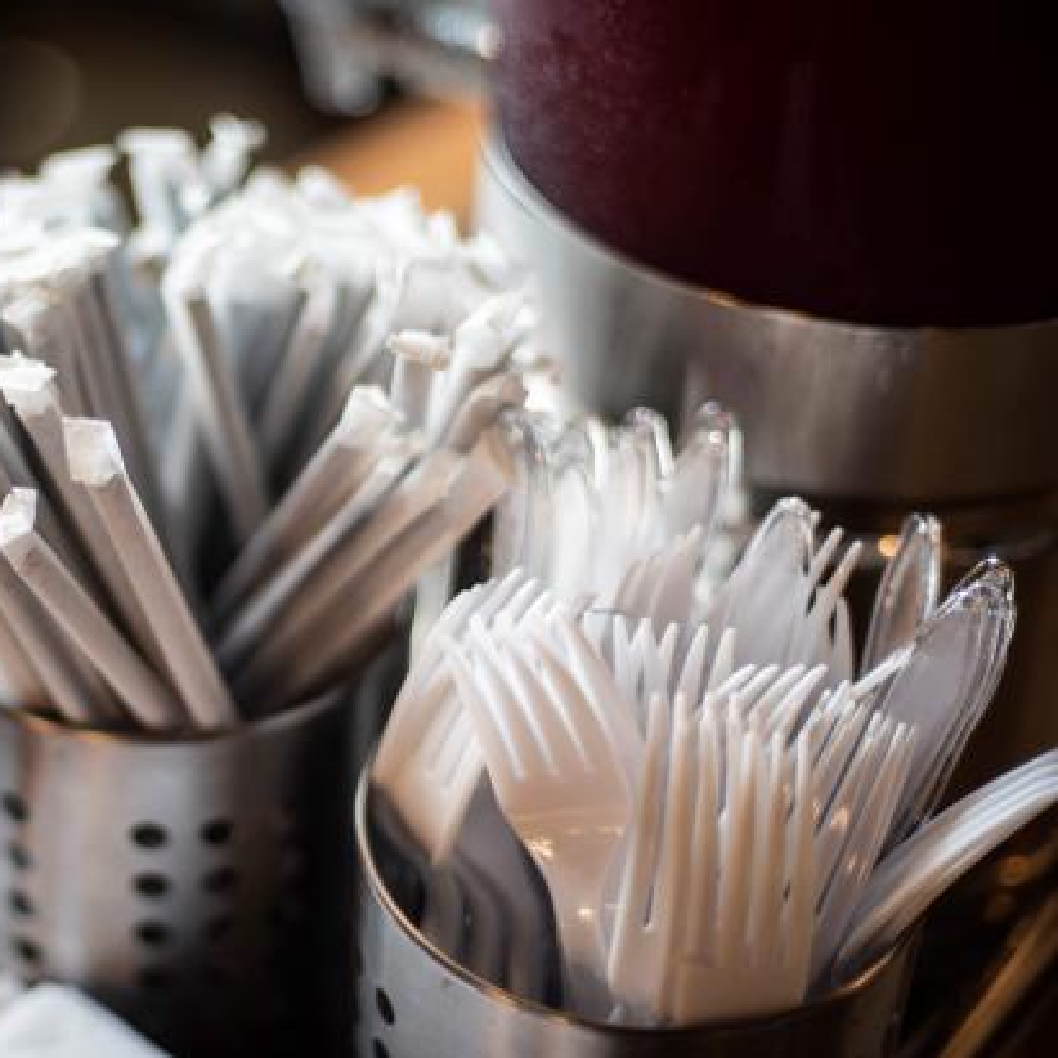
**Which one is less deep in the scene, pixel (220,498) or the white plastic fork located at (552,788)?**
white plastic fork located at (552,788)

**camera to pixel (691,253) distance pls
Give it in centimetres. Roughly is fine. Just the number.**
57

**What distance is pixel (616,745) from the camera at (centimetres)? Roughly is fine. Just the number.**
50

**How far apart, point to point, are pixel (691,253) and the white plastic fork located at (552,788) (centimetres)? Roughly is fine. Just the number.**
13

**Work out how far pixel (909,884) is from pixel (220,498). Give it in centimetres. Roughly is fine. Just the number.**
18

**I'm checking: pixel (909,884) further than 80 cm from the camera? Yes or no?**
No.

